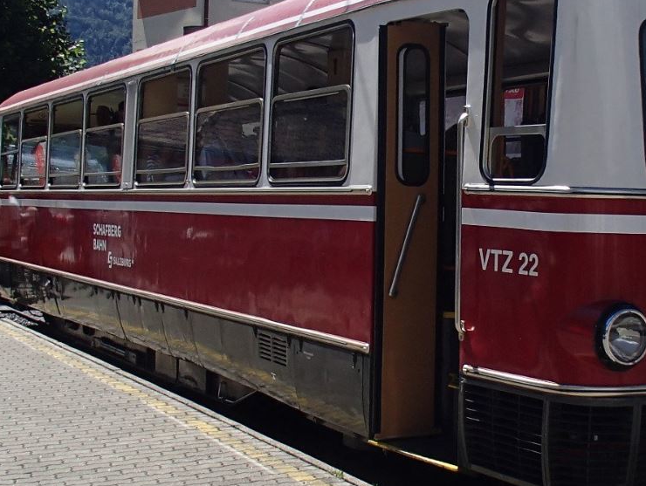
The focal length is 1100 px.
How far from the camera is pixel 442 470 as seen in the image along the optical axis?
7.37 metres

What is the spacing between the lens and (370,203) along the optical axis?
247 inches

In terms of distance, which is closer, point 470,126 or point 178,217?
point 470,126

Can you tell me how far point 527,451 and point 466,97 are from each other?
1801mm

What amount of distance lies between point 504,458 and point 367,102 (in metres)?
2.22

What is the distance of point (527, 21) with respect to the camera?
5.23 m

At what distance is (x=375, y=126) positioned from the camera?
622cm

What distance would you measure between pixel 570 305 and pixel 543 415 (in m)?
0.53

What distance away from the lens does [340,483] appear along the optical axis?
21.5 ft

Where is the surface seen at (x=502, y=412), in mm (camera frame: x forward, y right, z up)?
(5257, 866, -820)

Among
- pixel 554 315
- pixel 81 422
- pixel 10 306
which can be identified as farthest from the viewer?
pixel 10 306

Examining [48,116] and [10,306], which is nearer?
[48,116]

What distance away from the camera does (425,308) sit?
6.33 metres

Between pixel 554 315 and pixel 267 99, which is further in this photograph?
pixel 267 99

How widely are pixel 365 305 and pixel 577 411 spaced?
5.66 ft

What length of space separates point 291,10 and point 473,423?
131 inches

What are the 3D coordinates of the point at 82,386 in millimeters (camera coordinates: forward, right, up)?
(10192, -2115, -1282)

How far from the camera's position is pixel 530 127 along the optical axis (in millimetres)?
5150

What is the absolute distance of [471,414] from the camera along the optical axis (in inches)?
214

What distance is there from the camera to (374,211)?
624 cm

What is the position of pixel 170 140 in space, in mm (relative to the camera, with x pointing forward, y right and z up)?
(9386, -1248, 851)

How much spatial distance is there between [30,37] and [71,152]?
9779 mm

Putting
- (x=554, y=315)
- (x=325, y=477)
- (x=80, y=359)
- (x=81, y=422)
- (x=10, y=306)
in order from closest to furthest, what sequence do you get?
(x=554, y=315), (x=325, y=477), (x=81, y=422), (x=80, y=359), (x=10, y=306)
